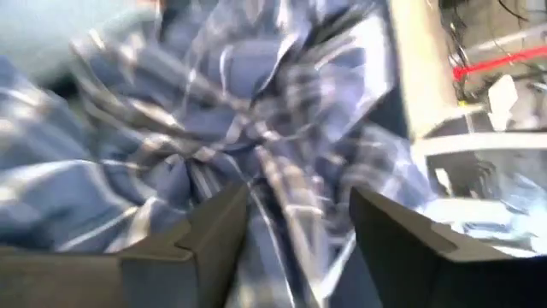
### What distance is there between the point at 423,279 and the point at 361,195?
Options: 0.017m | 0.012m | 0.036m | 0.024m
0.036m

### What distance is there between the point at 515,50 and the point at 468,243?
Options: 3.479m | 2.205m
3.479m

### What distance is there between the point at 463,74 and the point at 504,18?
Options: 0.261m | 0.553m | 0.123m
0.553m

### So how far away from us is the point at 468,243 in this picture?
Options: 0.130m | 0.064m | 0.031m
0.064m

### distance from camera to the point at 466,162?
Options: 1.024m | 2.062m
1.024m

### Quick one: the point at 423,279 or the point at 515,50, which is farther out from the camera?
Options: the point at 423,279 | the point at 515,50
the point at 515,50

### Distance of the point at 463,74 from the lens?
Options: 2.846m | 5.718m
2.846m

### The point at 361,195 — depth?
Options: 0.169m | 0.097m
0.097m

